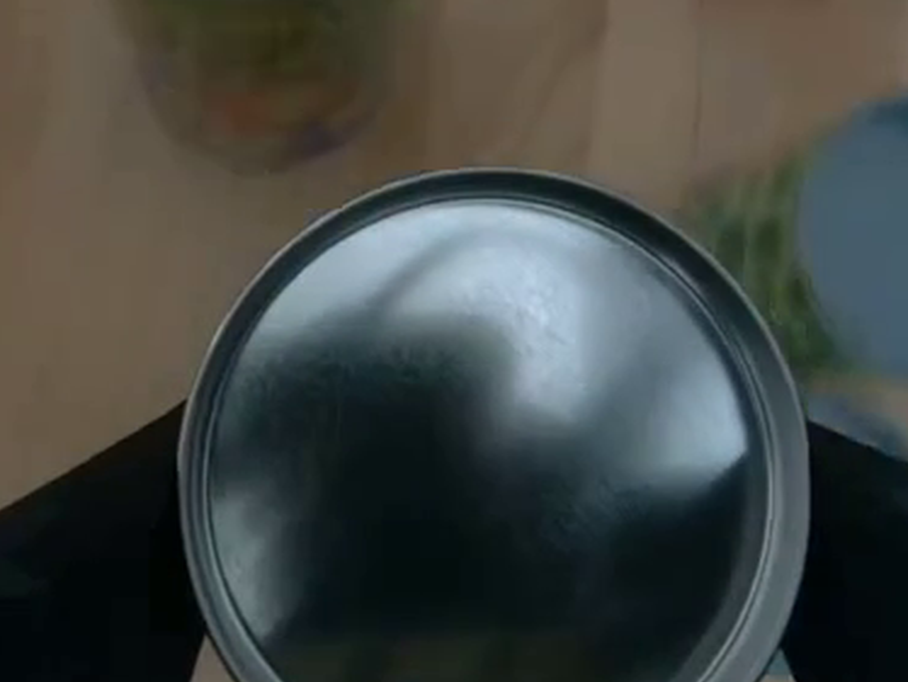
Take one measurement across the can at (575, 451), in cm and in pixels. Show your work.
Real size: about 6.6 cm
Edge pixels: (178, 451), (807, 451)
Apparent size = 807 - 178 = 629 px
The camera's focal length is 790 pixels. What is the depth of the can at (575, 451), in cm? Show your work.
Depth = focal length * real size / apparent size = 790 * 6.6 / 629 = 8.3 cm
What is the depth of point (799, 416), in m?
0.084
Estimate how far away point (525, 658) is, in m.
0.081
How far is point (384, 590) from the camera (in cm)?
8.2
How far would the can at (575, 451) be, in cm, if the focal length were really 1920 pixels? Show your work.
Depth = focal length * real size / apparent size = 1920 * 6.6 / 629 = 20.1 cm
